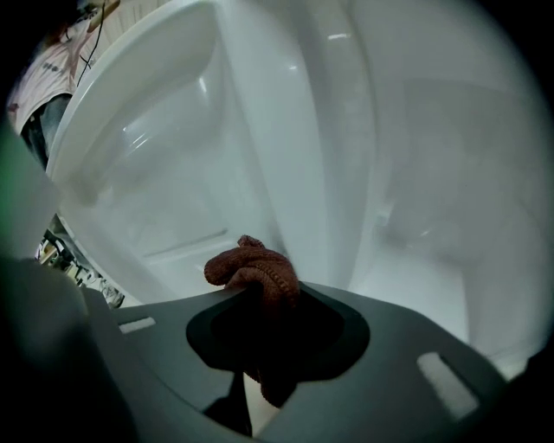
<question>Range to the reddish-brown cloth seen at <253, 271>? Report lengths in centimetres. No need to be exact. Format: JSON</question>
<answer>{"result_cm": 9}</answer>
<question>Depth of the point at <363, 289> from the viewer? Report lengths in centimetres. No need to be exact. Format: JSON</question>
<answer>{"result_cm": 17}</answer>
<question>How far away does the point at <240, 275> sit from the point where this was shot? Report lengths in centimetres. No need to be exact. Format: JSON</question>
<answer>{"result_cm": 9}</answer>
<question>Camera-to-point at <203, 300> range? Report lengths in centimetres. No need to be exact. Format: JSON</question>
<answer>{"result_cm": 6}</answer>
